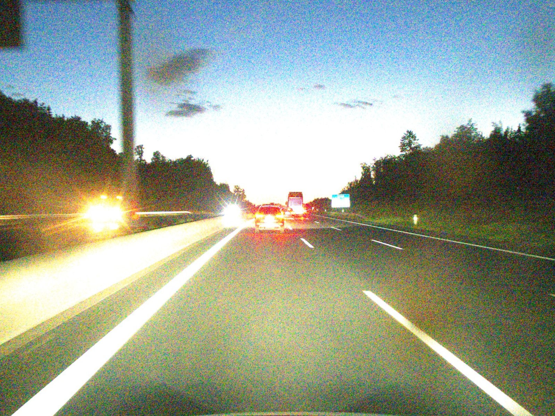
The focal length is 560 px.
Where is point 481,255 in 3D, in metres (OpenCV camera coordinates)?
(6.99, 1.54, 19.23)

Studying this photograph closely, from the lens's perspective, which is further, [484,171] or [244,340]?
[484,171]

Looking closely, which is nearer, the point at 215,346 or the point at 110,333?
the point at 215,346

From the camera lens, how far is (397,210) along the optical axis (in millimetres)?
67648

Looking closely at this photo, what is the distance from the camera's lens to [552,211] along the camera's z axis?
105ft

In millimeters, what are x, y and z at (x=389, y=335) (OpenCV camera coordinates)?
(1372, 1491, 6889)

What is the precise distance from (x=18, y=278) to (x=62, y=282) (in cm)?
146

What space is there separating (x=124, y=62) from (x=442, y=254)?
39.4ft

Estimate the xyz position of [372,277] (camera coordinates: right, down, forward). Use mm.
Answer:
(2197, 1539, 12978)

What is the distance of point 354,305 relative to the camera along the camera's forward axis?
29.9 ft

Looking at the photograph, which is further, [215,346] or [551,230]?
[551,230]

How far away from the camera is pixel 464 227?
38.0 m

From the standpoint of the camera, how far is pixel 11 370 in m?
5.20

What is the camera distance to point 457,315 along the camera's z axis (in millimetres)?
8257

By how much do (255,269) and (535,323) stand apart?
750 centimetres

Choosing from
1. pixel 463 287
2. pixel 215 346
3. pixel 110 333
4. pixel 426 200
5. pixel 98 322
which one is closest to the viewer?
pixel 215 346

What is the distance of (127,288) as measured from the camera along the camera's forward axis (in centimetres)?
1040

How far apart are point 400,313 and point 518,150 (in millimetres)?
40470

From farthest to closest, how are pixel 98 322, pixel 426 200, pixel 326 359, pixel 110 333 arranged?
pixel 426 200 → pixel 98 322 → pixel 110 333 → pixel 326 359

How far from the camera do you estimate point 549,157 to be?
3539 centimetres

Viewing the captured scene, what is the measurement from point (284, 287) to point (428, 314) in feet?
11.3

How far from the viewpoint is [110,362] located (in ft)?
18.1

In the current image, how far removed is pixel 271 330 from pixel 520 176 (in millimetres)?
37084
